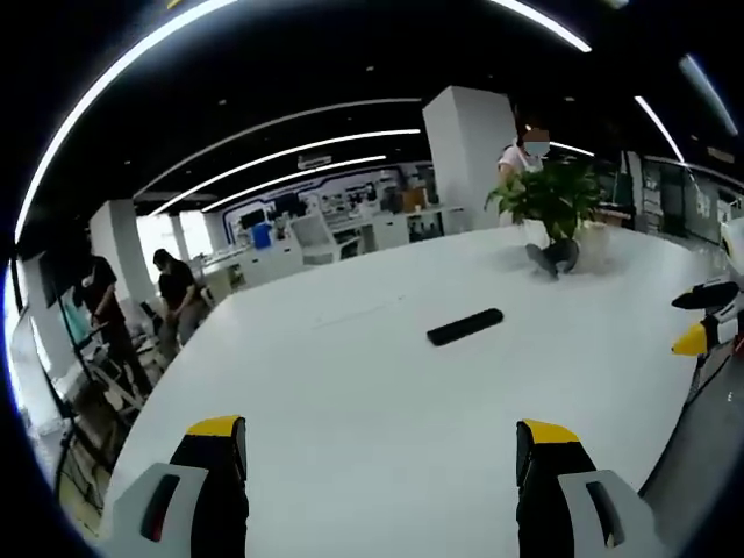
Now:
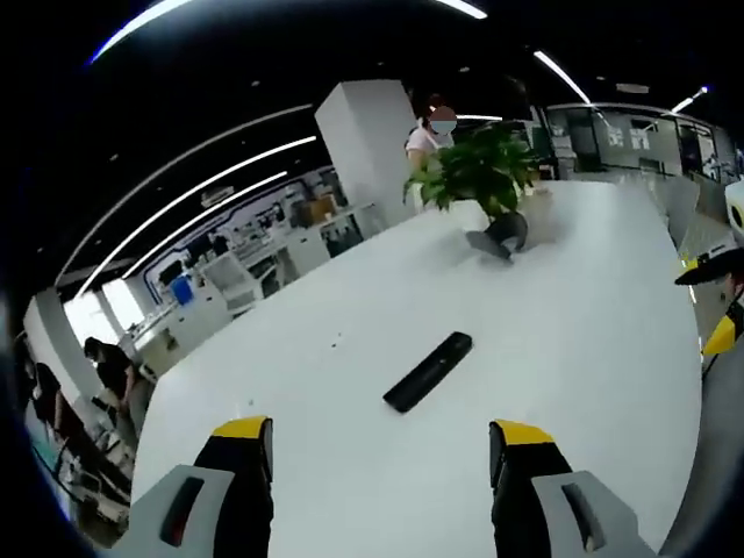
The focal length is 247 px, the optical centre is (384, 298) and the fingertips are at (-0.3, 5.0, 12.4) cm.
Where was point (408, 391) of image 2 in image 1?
[447, 332]
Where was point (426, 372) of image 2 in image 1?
[463, 324]
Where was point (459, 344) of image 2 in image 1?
[493, 316]
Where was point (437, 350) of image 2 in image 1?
[476, 315]
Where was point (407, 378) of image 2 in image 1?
[448, 325]
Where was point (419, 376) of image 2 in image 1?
[457, 326]
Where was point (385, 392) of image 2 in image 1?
[429, 330]
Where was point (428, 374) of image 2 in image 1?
[464, 326]
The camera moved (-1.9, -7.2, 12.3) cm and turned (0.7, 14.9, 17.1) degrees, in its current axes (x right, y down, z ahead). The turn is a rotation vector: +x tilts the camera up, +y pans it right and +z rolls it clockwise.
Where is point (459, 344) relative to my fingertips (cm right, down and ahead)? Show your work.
Same point in image 1: (493, 316)
Lens distortion: too large to triangulate
Estimated depth: about 33.6 cm
Right of the camera: about 10.7 cm
Down from the camera: about 6.5 cm
Offset = (right, down, depth) - fingertips = (10.7, 6.5, 33.6) - (-0.3, 5.0, 12.4) = (11.0, 1.5, 21.2) cm
Between the fingers? no
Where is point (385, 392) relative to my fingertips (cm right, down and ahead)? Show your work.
Same point in image 1: (429, 330)
Lens distortion: small
Without the rotation = (429, 330) rotated by (-0.7, -14.9, -17.1) degrees = (373, 327)
Parallax in y = 327 - 392 = -65 px
Pixels from centre = 327 - 298 = 29 px
Depth = (focal length * move down - pixels from centre * move ahead) / parallax = (247 * (-7.2) - 29 * 12.3) / (-65) = (-1778.4 - 356.7) / (-65) = -2135.1 / (-65) = 32.8 cm
Right of the camera: about 0.1 cm
Down from the camera: about 13.1 cm
Offset = (right, down, depth) - fingertips = (0.1, 13.1, 32.8) - (-0.3, 5.0, 12.4) = (0.4, 8.1, 20.4) cm
Between the fingers? no
